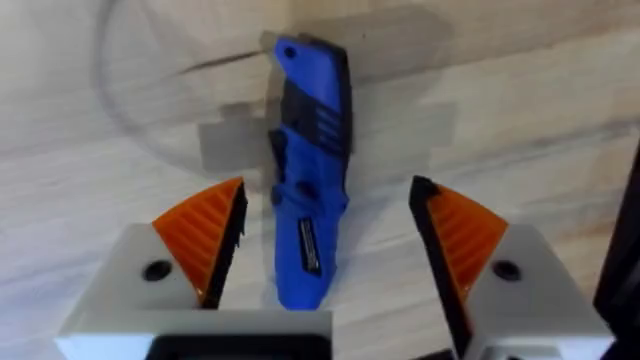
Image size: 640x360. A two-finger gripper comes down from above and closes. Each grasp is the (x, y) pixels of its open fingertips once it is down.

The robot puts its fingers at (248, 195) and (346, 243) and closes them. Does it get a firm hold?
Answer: Yes

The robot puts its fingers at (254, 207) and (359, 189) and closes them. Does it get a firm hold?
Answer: Yes

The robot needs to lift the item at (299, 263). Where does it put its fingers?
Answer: [[252, 180], [356, 171]]

